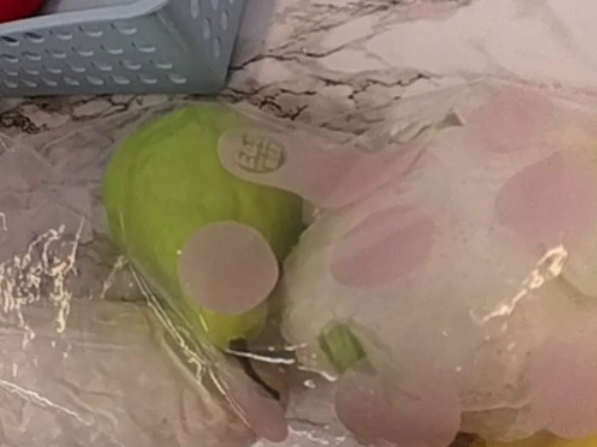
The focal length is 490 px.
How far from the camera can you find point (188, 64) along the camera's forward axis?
0.19 metres

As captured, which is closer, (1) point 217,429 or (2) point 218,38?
(1) point 217,429

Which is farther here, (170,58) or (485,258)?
(170,58)

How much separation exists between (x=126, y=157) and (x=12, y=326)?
6.3 cm

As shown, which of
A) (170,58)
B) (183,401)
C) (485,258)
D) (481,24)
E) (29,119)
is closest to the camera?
(485,258)

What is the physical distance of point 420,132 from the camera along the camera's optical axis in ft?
0.50

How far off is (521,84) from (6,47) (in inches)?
8.94

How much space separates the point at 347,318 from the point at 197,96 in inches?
6.00

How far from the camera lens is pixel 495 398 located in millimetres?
94

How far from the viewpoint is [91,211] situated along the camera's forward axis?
0.731ft

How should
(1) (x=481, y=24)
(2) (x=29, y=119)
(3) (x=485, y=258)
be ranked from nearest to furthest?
(3) (x=485, y=258) → (1) (x=481, y=24) → (2) (x=29, y=119)

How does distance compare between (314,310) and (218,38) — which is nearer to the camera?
(314,310)

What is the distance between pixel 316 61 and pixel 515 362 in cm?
16.7

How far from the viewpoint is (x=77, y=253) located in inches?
8.62

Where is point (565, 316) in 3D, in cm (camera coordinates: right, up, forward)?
(5.7, -1.9, 9.2)

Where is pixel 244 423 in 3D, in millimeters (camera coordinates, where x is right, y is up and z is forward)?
(-15, -58, 133)

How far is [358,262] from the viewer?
0.12 metres

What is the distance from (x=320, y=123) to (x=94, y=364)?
13.8 cm

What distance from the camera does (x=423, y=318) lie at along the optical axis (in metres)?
0.10

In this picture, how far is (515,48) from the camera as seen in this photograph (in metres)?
0.20

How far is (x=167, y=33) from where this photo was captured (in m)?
0.16

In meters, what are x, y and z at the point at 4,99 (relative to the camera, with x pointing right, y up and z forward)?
(-0.176, 0.079, 0.253)

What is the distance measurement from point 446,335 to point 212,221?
2.70 inches
